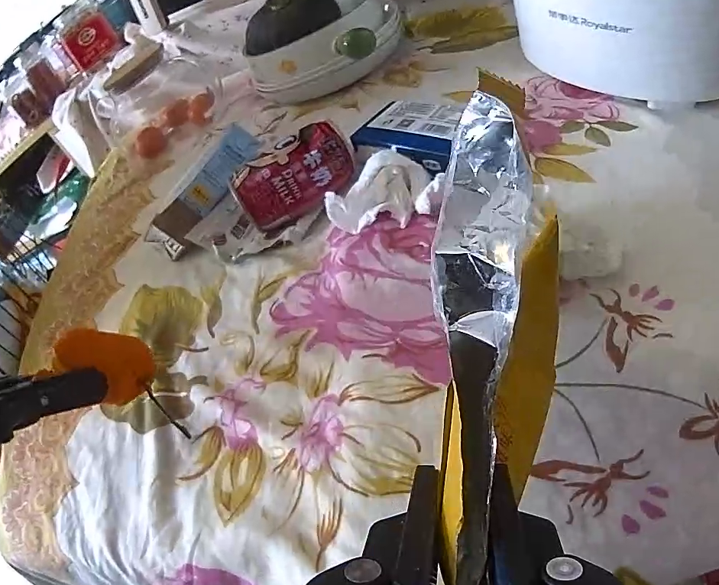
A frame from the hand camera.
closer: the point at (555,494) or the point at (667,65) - the point at (555,494)
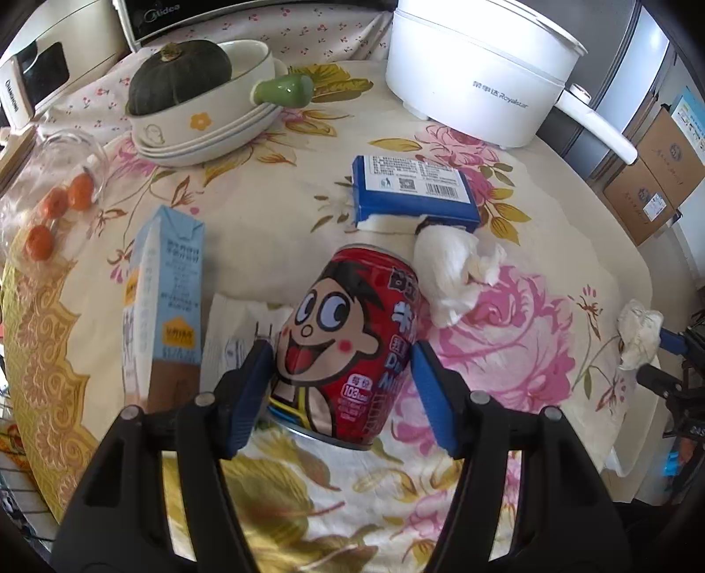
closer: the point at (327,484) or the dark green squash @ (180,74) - the point at (327,484)
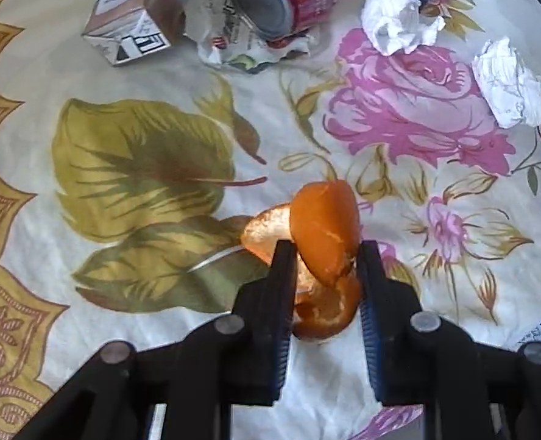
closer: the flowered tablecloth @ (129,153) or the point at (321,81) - the flowered tablecloth @ (129,153)
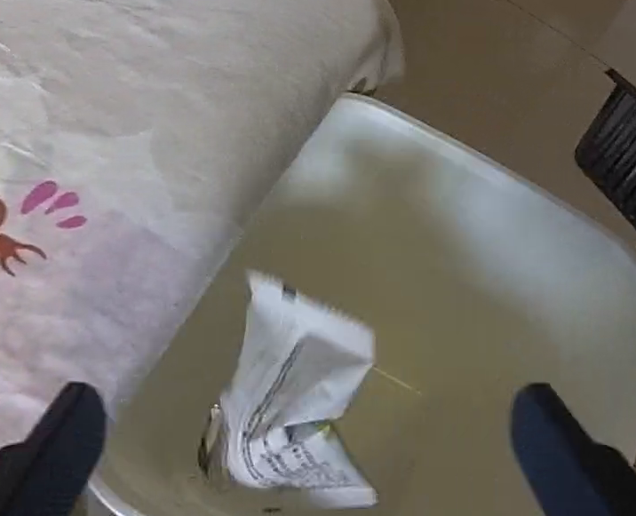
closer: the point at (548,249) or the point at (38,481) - the point at (38,481)
